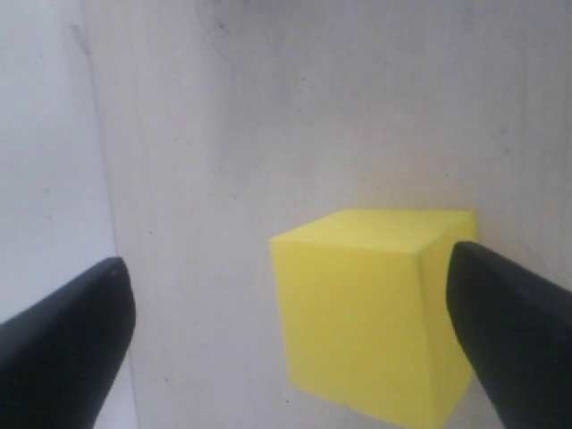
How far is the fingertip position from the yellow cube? 4.6 cm
